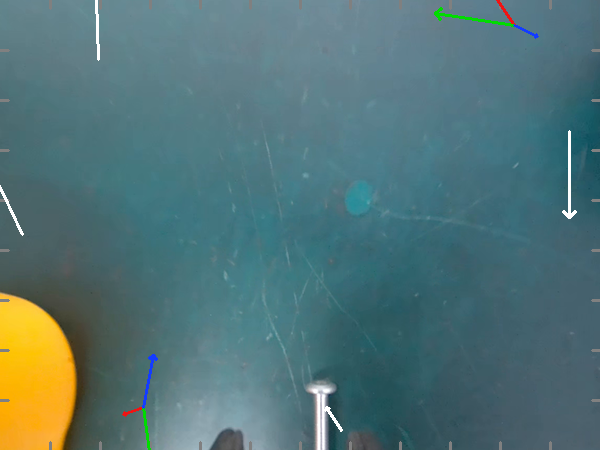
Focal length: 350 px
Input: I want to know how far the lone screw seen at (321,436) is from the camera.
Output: 13.1 cm
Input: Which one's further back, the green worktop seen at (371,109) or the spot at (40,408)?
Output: the green worktop seen at (371,109)
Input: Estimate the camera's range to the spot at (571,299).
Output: 14.1 cm
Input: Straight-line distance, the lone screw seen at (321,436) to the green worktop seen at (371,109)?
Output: 13.5 cm
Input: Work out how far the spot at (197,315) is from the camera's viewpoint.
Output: 15.1 cm
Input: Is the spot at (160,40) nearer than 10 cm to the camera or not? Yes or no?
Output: no
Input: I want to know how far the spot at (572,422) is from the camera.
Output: 12.8 cm
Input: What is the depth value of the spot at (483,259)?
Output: 14.8 cm
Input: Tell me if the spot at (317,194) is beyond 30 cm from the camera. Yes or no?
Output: no
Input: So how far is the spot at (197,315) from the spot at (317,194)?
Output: 7.4 cm
